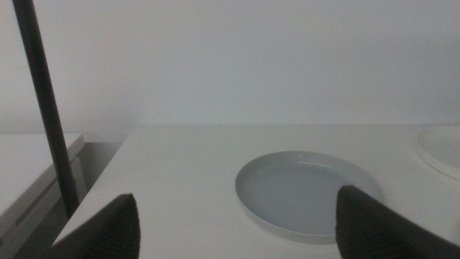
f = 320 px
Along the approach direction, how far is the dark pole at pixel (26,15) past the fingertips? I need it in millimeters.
269 millimeters
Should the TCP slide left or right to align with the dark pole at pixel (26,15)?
left
